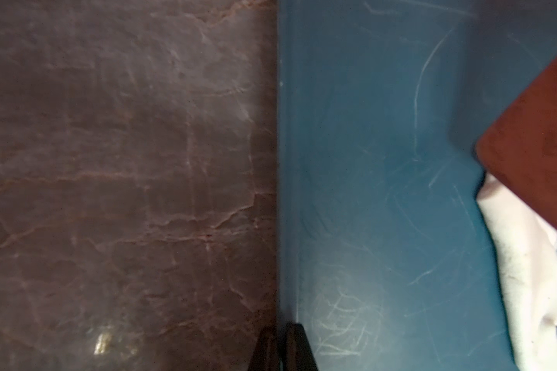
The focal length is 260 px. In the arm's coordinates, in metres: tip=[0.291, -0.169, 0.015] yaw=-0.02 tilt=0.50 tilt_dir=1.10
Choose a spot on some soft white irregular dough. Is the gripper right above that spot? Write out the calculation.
Soft white irregular dough: at (525, 239)
Going straight down, the gripper lands at: (279, 329)
Gap right in the picture ≈ 0.100 m
Gap up in the picture ≈ 0.030 m
Picture right, in the arm's axes = (cos(yaw), sin(yaw)) = (cos(-0.02), sin(-0.02)) = (1.000, -0.020)
Picture up, in the arm's axes = (-sin(yaw), cos(yaw)) = (0.020, 1.000)
Move = gap right × picture right + gap up × picture up = 0.100 × (1.000, -0.020) + 0.030 × (0.020, 1.000) = (0.101, 0.028) m
Target = tip + move = (0.291, -0.169) + (0.101, 0.028) = (0.392, -0.141) m
Length of the move = √(0.101² + 0.028²) = 0.105 m
Lined up (within 0.02 m)? 0.105 ≥ 0.02, so no
